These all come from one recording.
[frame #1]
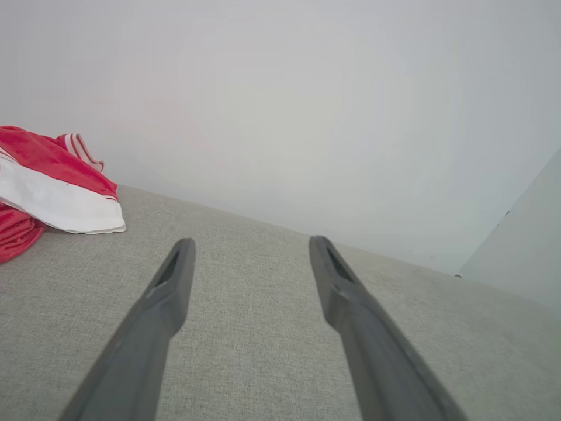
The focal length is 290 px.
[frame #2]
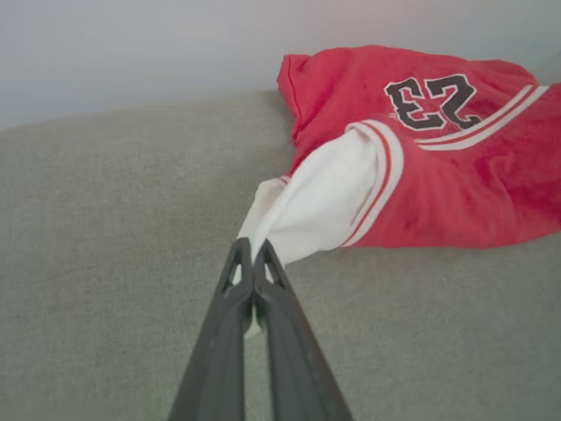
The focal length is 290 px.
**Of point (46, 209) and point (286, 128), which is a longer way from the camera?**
Point (286, 128).

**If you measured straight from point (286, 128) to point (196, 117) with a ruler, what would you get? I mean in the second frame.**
~92 mm.

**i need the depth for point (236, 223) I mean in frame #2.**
~237 mm.

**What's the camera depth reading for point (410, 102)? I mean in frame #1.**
~553 mm.

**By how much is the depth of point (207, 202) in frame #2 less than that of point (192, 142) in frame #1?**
290 mm.

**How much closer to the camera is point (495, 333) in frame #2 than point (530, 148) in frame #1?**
408 mm.

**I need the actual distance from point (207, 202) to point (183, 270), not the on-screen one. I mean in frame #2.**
~61 mm.

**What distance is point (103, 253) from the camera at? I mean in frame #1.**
~282 mm.

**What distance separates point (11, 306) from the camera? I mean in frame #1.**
~204 mm.

